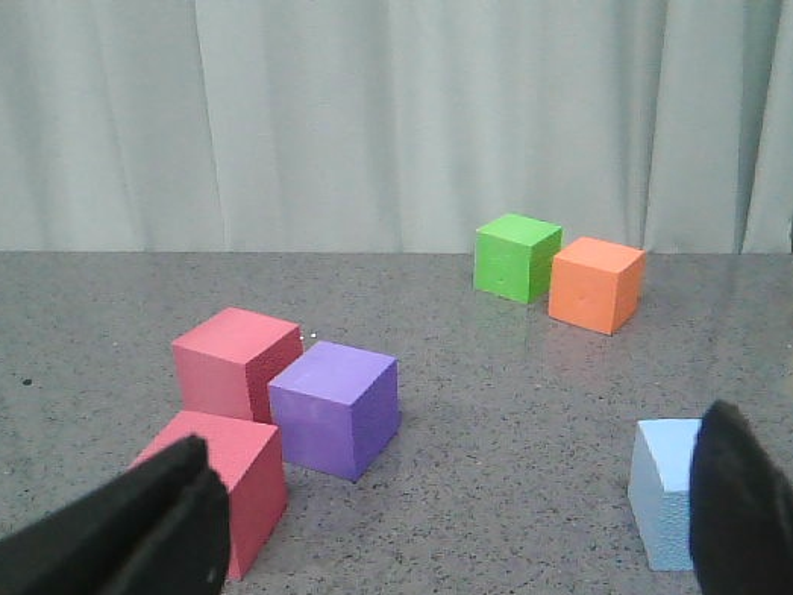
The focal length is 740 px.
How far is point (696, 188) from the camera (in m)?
0.770
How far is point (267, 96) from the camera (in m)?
0.724
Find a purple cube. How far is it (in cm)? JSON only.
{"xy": [335, 413], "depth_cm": 45.4}
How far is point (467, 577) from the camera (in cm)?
41.2
